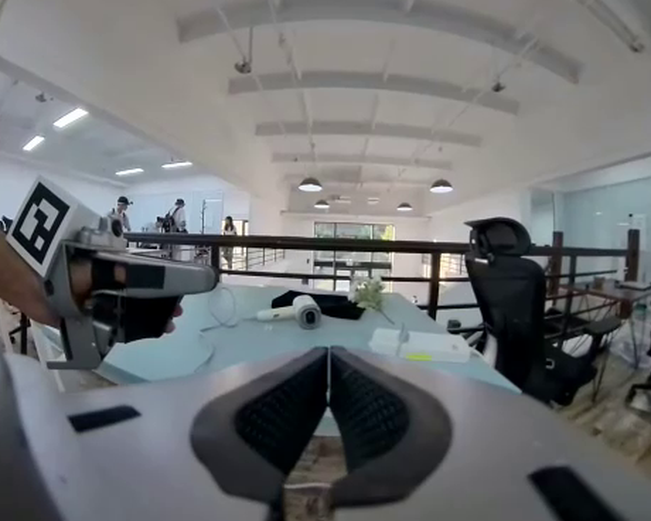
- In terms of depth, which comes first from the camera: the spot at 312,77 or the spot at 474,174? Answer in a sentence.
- Between the spot at 312,77 and the spot at 474,174, the one closer to the camera is the spot at 312,77.
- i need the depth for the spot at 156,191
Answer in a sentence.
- Along the camera's viewing axis, the spot at 156,191 is 4.67m out.
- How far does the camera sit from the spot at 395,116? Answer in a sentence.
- Looking through the camera, the spot at 395,116 is about 3.87m away.
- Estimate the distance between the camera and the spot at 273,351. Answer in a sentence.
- The photo places the spot at 273,351 at a depth of 0.47m.
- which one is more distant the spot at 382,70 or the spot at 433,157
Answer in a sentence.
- Between the spot at 382,70 and the spot at 433,157, the object deeper in the scene is the spot at 433,157.
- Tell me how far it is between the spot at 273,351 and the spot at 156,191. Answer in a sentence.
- The spot at 273,351 and the spot at 156,191 sit about 6.39m from each other.
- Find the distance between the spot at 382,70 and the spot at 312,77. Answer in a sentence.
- From the spot at 382,70 to the spot at 312,77 it is 1.19m.
